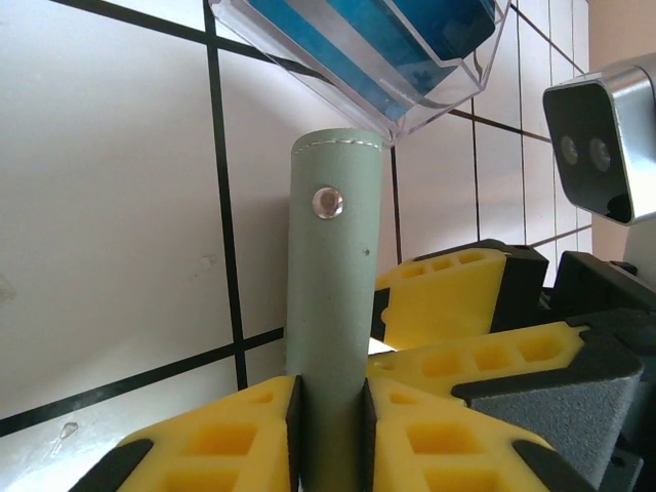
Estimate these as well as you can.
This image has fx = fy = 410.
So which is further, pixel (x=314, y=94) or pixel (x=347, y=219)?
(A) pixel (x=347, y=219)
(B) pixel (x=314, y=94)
(B)
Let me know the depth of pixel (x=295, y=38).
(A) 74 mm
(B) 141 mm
(B)
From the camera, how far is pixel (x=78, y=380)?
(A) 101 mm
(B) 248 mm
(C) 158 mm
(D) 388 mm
(A)
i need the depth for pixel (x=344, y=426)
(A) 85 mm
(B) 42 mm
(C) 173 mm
(A)
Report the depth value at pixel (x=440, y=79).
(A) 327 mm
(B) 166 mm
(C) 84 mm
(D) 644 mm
(B)
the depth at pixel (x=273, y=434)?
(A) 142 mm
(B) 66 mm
(B)
